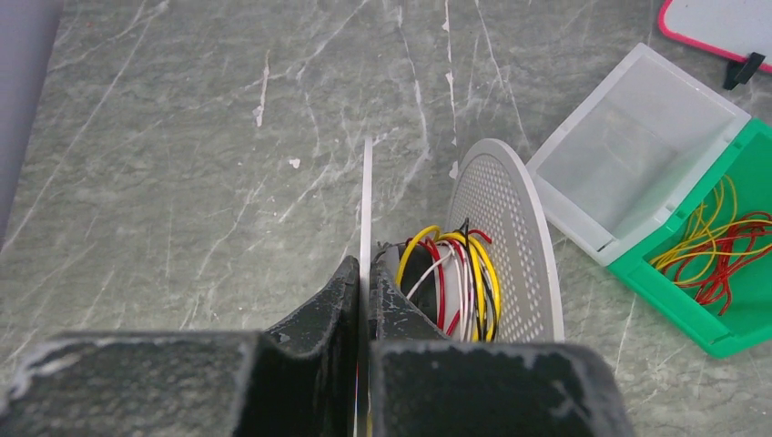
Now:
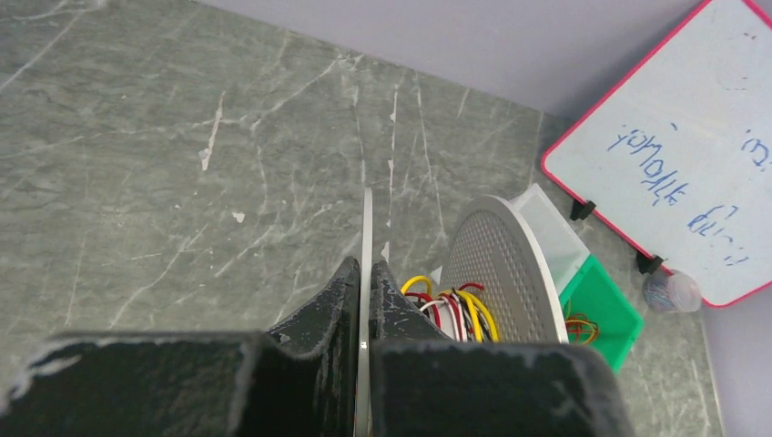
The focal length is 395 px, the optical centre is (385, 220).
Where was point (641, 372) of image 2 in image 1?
out of view
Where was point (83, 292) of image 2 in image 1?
[175, 249]
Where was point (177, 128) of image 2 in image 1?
[232, 94]
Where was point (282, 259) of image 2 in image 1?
[341, 196]
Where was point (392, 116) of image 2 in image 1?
[445, 25]
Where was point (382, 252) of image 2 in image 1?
[451, 173]
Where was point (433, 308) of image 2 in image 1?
moved
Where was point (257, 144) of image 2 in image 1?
[304, 91]
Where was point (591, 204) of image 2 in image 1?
[756, 57]
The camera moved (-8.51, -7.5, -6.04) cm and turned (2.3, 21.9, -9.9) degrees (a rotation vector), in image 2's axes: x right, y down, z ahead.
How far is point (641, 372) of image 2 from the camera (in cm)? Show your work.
Match in image 1: out of view, so can't triangulate
Depth ≈ 60.1 cm
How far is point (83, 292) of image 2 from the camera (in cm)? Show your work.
Match in image 1: (175, 249)
Lens distortion: small
Without the rotation = (175, 249) rotated by (-2.3, -21.9, 9.9) degrees = (-89, 212)
Parallax in x = -89 - 83 = -172 px
Pixels from centre = -89 - 385 = -474 px
Depth = (focal length * move right - pixels from centre * move ahead) / parallax = (395 * (-8.51) - (-474) * (-6.04)) / (-172) = (-3361.45 - 2862.96) / (-172) = -6224.41 / (-172) = 36.2 cm
